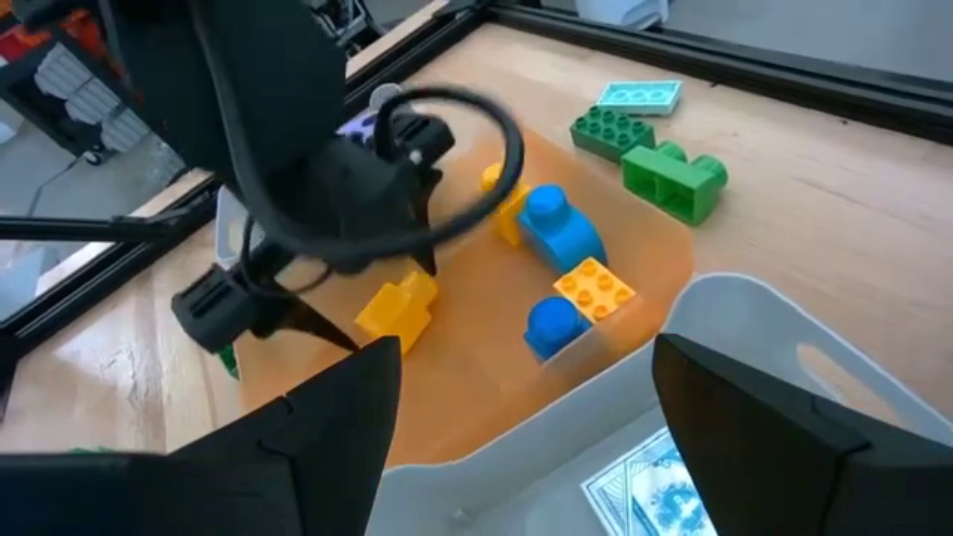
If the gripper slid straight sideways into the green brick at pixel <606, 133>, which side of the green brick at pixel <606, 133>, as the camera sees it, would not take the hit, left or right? right
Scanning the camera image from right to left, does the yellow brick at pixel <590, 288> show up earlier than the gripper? yes
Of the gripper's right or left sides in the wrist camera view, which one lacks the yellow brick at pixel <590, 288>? left
